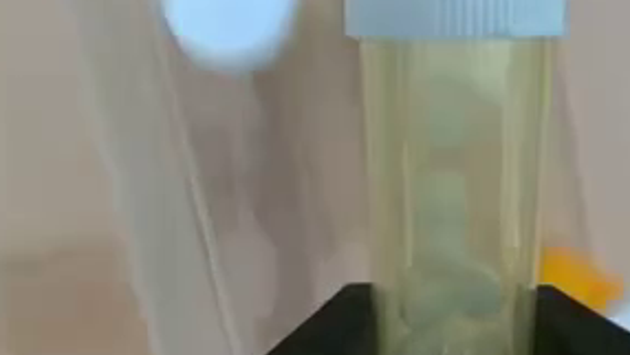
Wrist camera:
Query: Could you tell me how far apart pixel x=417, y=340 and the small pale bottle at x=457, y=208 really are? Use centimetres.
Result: 1.8 centimetres
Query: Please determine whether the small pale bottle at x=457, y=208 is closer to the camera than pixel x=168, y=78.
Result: yes
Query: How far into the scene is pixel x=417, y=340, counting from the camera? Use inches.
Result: 3.6 inches
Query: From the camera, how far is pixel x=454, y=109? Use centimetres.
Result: 8.2 centimetres
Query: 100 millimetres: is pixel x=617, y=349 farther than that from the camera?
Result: no
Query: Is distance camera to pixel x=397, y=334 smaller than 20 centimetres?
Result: yes
